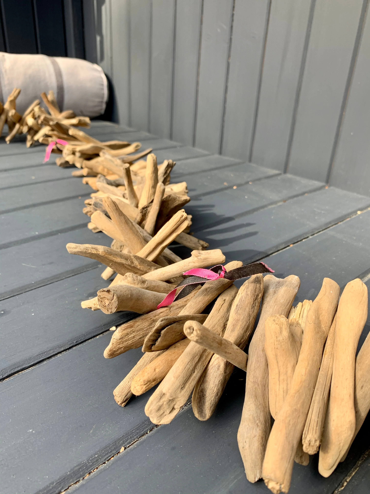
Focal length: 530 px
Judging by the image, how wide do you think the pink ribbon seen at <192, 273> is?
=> 1 cm
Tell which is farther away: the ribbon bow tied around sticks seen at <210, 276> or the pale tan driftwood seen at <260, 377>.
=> the ribbon bow tied around sticks
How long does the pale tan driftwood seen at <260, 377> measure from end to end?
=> 12 cm
